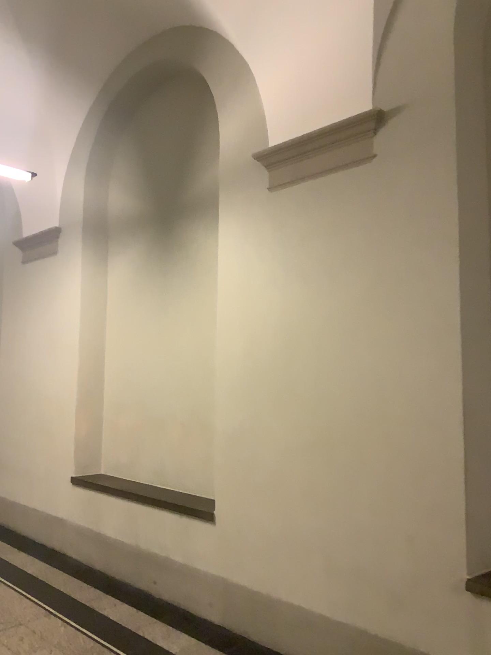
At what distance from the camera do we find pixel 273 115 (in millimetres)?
3510

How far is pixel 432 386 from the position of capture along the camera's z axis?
2.67 m

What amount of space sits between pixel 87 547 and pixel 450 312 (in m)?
3.65

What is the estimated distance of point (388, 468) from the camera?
110 inches

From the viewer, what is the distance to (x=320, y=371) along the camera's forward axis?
124 inches

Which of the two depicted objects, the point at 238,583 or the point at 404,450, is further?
the point at 238,583

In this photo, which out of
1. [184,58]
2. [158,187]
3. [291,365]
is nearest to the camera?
[291,365]

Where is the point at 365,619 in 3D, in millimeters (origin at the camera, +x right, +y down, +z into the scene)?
(628, 1547, 2811)

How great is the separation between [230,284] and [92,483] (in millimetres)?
2284

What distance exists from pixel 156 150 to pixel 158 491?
2.89 meters

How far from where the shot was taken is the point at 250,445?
3461mm

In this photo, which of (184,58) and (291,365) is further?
(184,58)

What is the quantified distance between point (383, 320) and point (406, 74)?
4.31 feet

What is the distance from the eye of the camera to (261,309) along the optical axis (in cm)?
347

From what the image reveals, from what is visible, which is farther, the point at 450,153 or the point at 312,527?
the point at 312,527

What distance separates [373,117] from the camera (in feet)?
9.86

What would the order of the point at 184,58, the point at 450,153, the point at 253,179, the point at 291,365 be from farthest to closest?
1. the point at 184,58
2. the point at 253,179
3. the point at 291,365
4. the point at 450,153

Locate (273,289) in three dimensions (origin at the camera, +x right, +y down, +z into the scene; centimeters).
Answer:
(18, -20, 342)

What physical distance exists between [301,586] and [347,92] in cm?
284

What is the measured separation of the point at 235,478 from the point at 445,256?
1917 millimetres

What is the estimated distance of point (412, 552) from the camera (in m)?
2.67

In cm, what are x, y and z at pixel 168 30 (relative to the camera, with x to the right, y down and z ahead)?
(-61, -233, 436)

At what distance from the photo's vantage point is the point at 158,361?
4.58 metres
